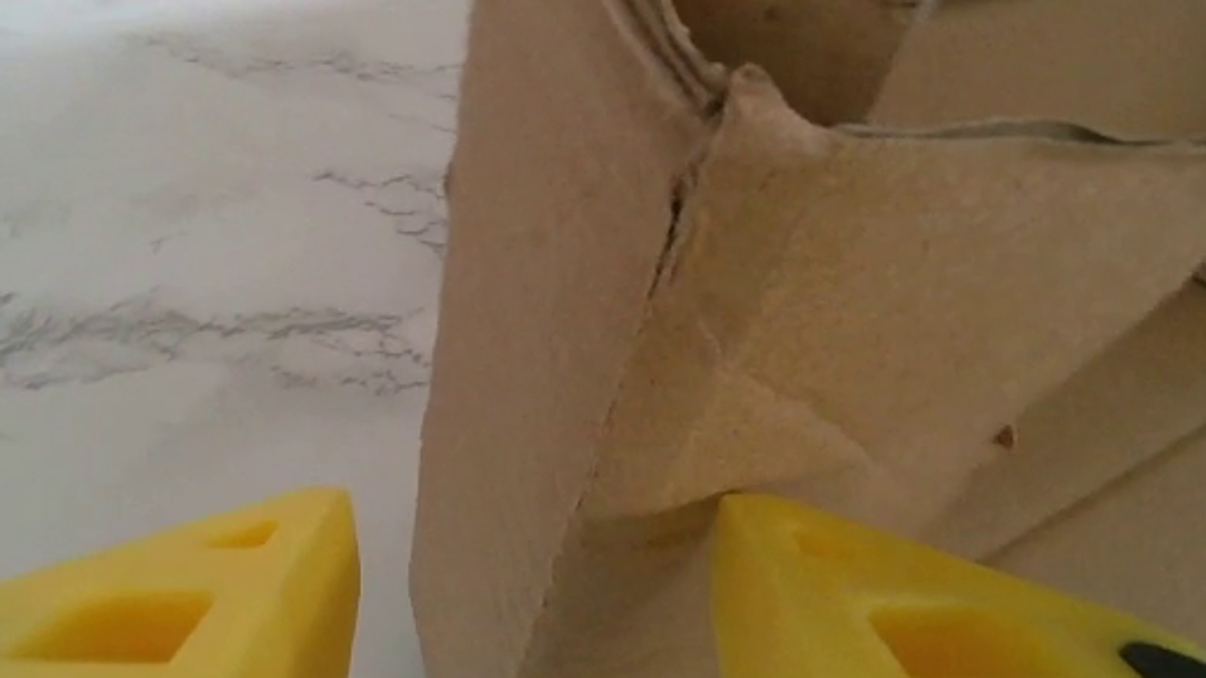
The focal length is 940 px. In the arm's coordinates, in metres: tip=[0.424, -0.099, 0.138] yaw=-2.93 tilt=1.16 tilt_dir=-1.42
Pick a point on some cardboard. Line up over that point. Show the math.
Cardboard: pixel (927, 187)
Where the gripper would land: (538, 540)
Error right in the picture ≈ 0.024 m
Error up in the picture ≈ 0.014 m
Picture right, in the arm's axes = (cos(yaw), sin(yaw)) = (cos(-2.93), sin(-2.93)) = (-0.978, -0.210)
Picture up, in the arm's axes = (-sin(yaw), cos(yaw)) = (0.210, -0.978)
Move = error right × picture right + error up × picture up = 0.024 × (-0.978, -0.210) + 0.014 × (0.210, -0.978) = (-0.021, -0.019) m
Target = tip + move = (0.424, -0.099) + (-0.021, -0.019) = (0.403, -0.118) m
Length of the move = √((-0.021)² + (-0.019)²) = 0.028 m
Lined up before moving (within 0.02 m)? 0.028 ≥ 0.02, so no
